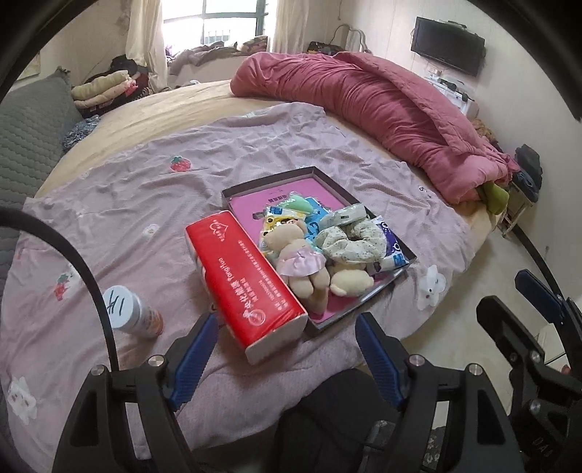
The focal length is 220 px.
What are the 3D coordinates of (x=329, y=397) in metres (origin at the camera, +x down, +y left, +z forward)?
(0.190, -0.053, 0.248)

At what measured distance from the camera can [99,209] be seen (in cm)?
39.4

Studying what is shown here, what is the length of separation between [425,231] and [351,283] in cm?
26.6

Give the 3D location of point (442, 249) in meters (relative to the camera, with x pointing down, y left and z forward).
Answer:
(-0.009, -0.332, 0.399)

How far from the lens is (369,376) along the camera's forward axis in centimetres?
28.7

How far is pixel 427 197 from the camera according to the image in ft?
1.621

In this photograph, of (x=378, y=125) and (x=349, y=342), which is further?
(x=378, y=125)

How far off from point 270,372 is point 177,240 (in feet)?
0.882

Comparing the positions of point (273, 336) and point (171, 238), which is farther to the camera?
point (171, 238)

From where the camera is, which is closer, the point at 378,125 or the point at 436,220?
the point at 436,220

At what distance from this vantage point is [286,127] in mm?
675

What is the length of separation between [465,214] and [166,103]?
1506mm

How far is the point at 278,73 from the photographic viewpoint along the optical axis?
0.842 m

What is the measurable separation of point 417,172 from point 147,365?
30.28 inches

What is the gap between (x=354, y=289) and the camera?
0.285m

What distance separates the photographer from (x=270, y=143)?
1.919ft

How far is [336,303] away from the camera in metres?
0.302
